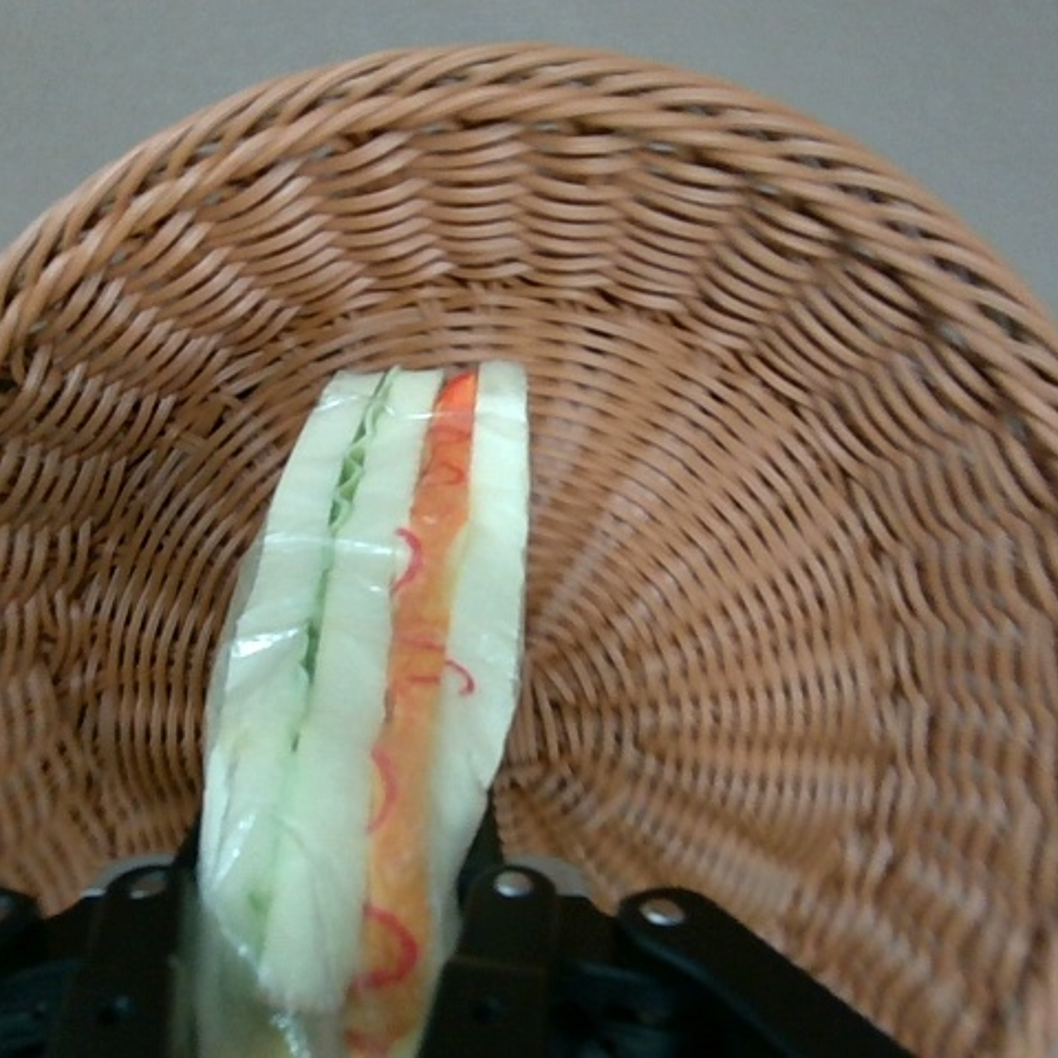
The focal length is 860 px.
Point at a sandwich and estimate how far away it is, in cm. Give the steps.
Location: (369, 706)
Edge pixels: (207, 695), (510, 724)
Apparent span = sqrt((510 - 207)^2 + (724 - 695)^2) = 304 px
Physical span ≈ 4.9 cm
Distance from the camera = focal length * physical span / apparent span = 860 * 4.9 / 304 = 13.9 cm
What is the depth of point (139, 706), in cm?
23.4
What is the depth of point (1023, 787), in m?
0.199
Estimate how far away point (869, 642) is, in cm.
22.2
